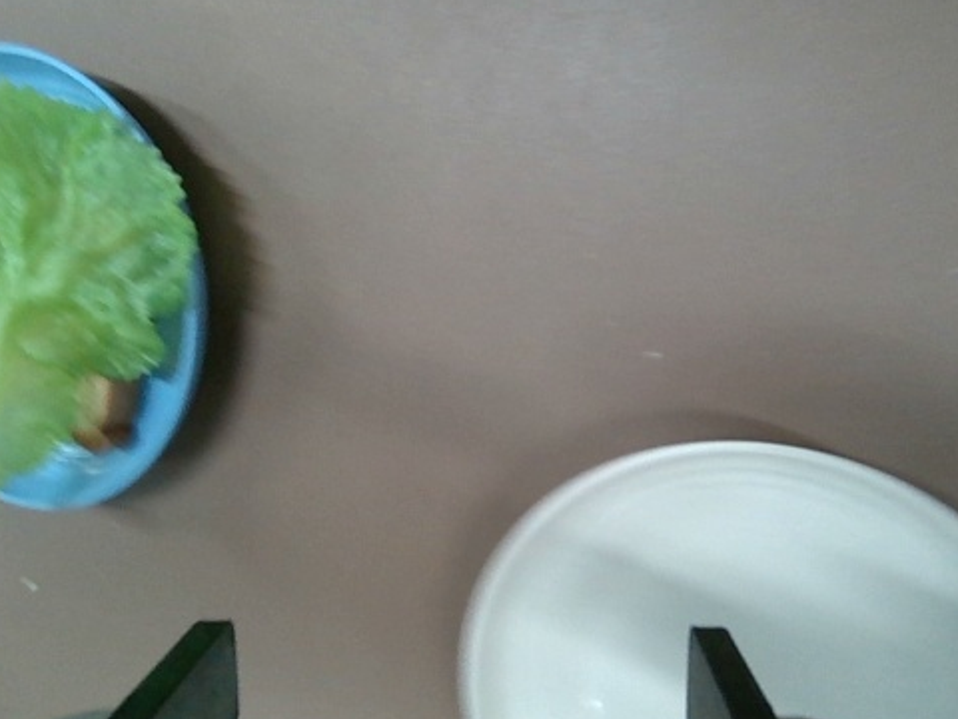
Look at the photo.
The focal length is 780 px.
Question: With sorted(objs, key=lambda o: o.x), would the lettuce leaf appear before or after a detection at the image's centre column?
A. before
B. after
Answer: A. before

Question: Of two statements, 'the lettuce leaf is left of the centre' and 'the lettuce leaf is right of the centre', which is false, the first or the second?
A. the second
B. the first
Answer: A. the second

